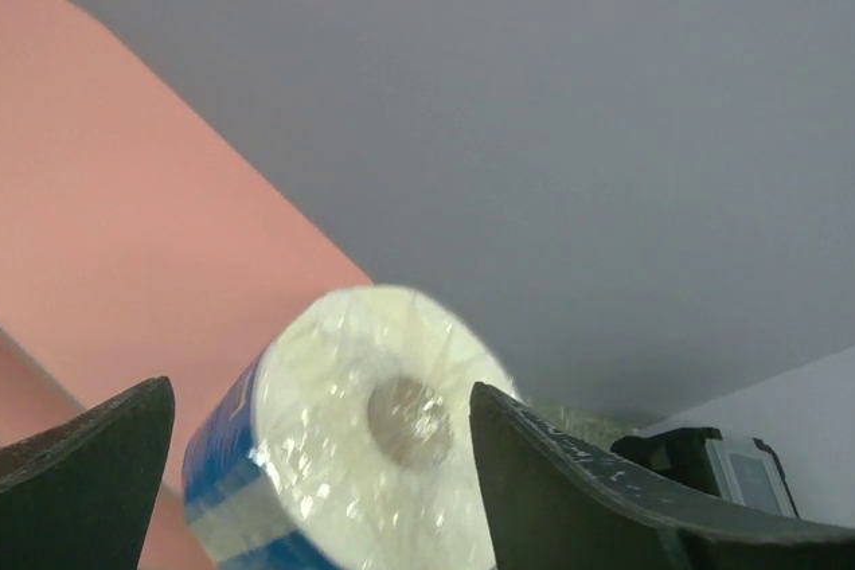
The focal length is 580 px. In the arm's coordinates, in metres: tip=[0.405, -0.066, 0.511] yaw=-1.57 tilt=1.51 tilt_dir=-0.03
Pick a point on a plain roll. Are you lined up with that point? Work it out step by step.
Plain roll: pixel (335, 507)
Going straight down, the gripper lands at: (269, 443)
Gap right in the image ≈ 0.023 m
Gap up in the image ≈ -0.016 m
Image right, in the arm's axes = (cos(yaw), sin(yaw)) = (cos(-1.57), sin(-1.57)) = (0.001, -1.000)
Image up, in the arm's axes = (-sin(yaw), cos(yaw)) = (1.000, 0.001)
Move = gap right * image right + gap up * image up = 0.023 * (0.001, -1.000) + (-0.016) * (1.000, 0.001) = (-0.016, -0.023) m
Target = tip + move = (0.405, -0.066) + (-0.016, -0.023) = (0.389, -0.089) m
Distance to move = sqrt((-0.016)^2 + (-0.023)^2) = 0.028 m
Lined up (within 0.02 m)? 0.028 >= 0.02, so no
